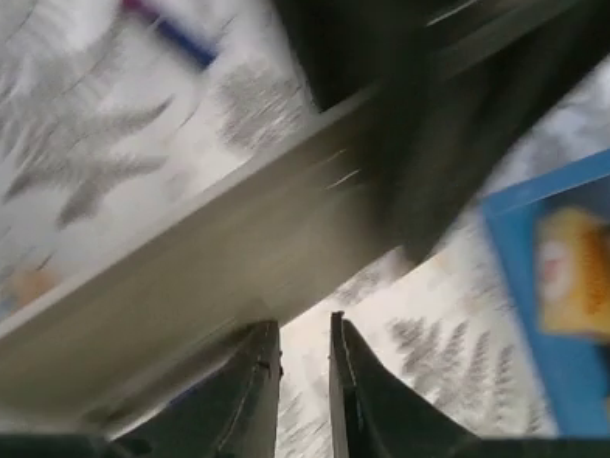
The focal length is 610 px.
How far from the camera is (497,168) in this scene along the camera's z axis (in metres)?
0.14

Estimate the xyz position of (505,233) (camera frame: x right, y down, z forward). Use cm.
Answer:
(11.3, 0.3, 34.3)

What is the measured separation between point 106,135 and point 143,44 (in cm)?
4.6

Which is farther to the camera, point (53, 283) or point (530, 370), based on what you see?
point (530, 370)

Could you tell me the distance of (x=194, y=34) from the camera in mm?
264

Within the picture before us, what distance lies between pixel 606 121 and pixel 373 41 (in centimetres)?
45.2

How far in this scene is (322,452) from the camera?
0.25 m

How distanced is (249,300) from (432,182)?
0.175 ft

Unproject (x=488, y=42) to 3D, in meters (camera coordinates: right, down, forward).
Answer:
(0.024, -0.025, 0.081)

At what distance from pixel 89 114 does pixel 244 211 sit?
12.7 centimetres

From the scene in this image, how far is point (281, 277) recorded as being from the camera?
14.6cm

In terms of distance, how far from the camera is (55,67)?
22.8cm

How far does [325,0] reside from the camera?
0.12m

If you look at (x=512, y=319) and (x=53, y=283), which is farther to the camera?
(x=512, y=319)

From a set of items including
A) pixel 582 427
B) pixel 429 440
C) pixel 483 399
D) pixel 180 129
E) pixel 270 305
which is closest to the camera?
pixel 429 440

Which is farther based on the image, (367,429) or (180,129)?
(180,129)

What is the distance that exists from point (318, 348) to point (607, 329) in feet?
0.56

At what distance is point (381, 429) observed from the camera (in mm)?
80

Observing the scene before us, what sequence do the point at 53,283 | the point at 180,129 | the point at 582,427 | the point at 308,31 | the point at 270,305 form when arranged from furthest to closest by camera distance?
the point at 582,427
the point at 180,129
the point at 53,283
the point at 270,305
the point at 308,31

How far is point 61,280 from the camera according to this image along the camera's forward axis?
208 mm

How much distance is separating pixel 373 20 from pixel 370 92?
17 mm

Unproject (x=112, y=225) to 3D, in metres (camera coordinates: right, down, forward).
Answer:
(-0.070, -0.001, 0.224)

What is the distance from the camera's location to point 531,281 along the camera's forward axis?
343mm
